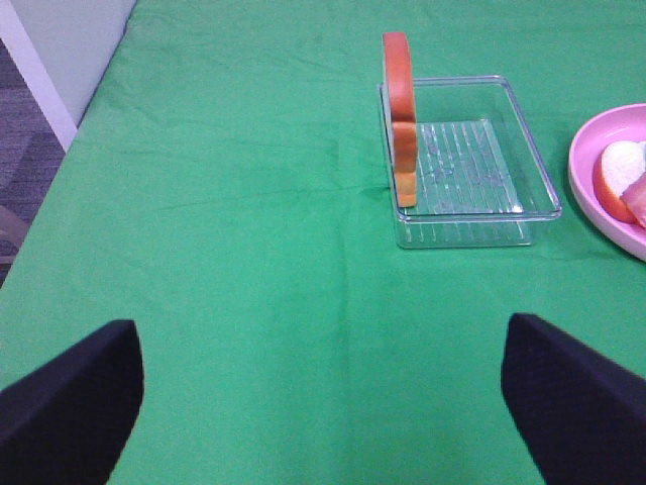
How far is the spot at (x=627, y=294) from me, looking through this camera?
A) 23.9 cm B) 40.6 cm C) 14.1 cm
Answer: B)
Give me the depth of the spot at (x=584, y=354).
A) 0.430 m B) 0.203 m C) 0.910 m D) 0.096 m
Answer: D)
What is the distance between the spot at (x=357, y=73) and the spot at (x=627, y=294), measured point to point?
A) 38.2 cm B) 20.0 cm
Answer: A)
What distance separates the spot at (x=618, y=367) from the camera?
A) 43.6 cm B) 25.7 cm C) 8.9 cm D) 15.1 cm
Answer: C)
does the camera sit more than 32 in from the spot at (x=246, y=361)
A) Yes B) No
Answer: B)
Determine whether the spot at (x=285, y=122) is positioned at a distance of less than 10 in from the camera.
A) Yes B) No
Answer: B)
